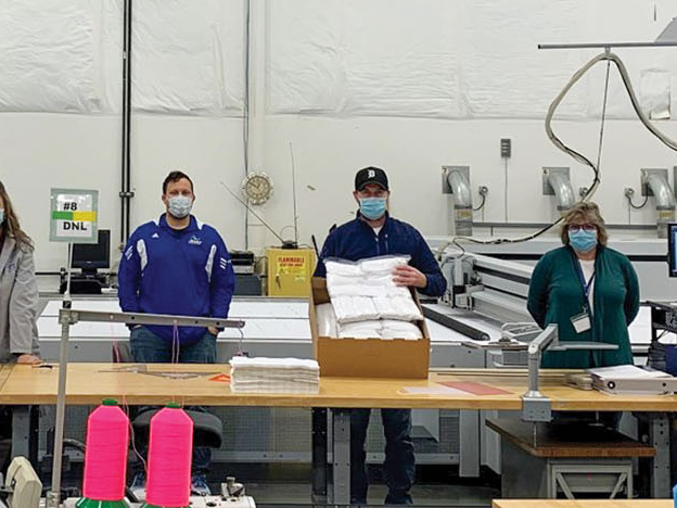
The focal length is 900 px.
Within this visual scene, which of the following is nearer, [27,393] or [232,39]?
[27,393]

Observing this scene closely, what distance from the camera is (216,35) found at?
622cm

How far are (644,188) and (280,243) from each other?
2568 millimetres

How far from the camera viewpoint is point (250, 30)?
627 cm

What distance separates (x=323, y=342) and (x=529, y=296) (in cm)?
84

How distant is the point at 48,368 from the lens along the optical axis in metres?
2.87

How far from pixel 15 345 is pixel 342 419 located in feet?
3.72

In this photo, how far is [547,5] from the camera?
666 centimetres

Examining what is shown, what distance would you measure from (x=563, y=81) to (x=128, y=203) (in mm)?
3135

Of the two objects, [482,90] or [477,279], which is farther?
[482,90]

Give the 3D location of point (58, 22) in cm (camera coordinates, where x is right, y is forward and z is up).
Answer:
(-194, 604, 161)

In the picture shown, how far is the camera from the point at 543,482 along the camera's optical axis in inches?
110

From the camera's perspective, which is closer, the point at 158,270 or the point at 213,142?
the point at 158,270

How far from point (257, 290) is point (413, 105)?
179 centimetres

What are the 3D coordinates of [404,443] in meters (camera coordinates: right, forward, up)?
(0.22, 3.16, -0.65)

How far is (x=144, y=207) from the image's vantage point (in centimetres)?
617

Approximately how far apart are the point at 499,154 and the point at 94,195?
380 centimetres

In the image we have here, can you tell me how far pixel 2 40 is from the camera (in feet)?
19.5

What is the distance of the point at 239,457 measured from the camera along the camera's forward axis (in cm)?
372

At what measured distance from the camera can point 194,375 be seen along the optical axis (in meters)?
2.85

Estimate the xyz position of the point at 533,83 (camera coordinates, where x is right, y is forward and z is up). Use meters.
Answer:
(1.33, 6.63, 1.20)

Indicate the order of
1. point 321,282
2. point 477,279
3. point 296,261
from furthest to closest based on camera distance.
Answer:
1. point 296,261
2. point 477,279
3. point 321,282

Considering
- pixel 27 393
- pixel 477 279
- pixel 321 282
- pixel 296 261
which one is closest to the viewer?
pixel 27 393
